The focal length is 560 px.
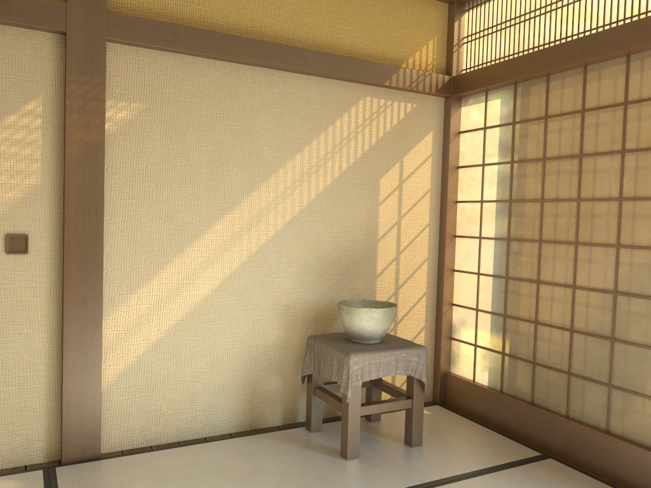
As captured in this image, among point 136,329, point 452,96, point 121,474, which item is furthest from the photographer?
point 452,96

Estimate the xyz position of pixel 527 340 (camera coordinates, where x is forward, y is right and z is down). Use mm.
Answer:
(3520, 1260, 601)

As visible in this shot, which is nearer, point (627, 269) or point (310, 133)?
point (627, 269)

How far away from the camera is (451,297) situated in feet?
13.5

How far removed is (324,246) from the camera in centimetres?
368

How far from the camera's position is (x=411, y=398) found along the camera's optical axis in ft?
10.8

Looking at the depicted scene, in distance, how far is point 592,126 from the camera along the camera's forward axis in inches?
123

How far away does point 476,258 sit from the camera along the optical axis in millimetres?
3920

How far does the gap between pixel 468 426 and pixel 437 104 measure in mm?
2227

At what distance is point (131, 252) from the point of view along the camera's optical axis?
311cm

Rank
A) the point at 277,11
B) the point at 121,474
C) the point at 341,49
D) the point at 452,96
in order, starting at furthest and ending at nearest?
the point at 452,96 > the point at 341,49 > the point at 277,11 > the point at 121,474

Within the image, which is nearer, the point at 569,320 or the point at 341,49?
the point at 569,320

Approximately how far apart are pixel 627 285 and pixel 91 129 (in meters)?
2.90

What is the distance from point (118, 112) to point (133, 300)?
1.03 meters

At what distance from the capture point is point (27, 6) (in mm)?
2752

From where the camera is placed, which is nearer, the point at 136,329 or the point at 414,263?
the point at 136,329

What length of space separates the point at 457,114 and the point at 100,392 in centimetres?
295

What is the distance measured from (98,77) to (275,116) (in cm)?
103

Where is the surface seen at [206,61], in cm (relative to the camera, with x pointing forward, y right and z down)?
(325, -68, -105)

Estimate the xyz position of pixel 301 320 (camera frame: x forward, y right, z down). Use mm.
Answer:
(3633, -158, 494)

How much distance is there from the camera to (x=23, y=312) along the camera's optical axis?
288cm

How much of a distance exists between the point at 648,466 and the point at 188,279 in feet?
8.52

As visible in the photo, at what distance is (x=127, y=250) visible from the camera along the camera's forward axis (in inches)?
122
